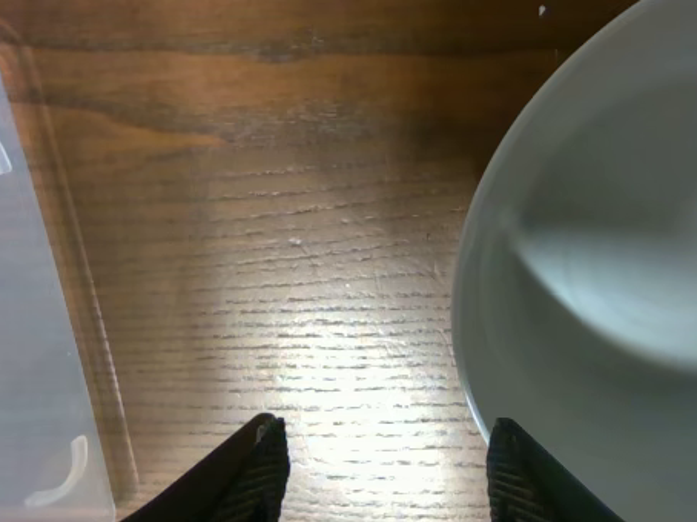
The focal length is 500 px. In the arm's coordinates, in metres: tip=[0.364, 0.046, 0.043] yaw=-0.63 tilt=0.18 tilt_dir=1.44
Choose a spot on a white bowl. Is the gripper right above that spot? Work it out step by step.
White bowl: pixel (667, 270)
Going straight down, the gripper lands at: (398, 342)
Error right in the image ≈ 0.073 m
Error up in the image ≈ 0.024 m
Image right, in the arm's axes = (cos(yaw), sin(yaw)) = (cos(-0.63), sin(-0.63)) = (0.808, -0.589)
Image up, in the arm's axes = (-sin(yaw), cos(yaw)) = (0.589, 0.808)
Move = error right × image right + error up × image up = 0.073 × (0.808, -0.589) + 0.024 × (0.589, 0.808) = (0.073, -0.024) m
Goal = tip + move = (0.364, 0.046) + (0.073, -0.024) = (0.437, 0.022) m
Length of the move = √(0.073² + (-0.024)²) = 0.077 m
Lined up (within 0.02 m)? 0.077 ≥ 0.02, so no
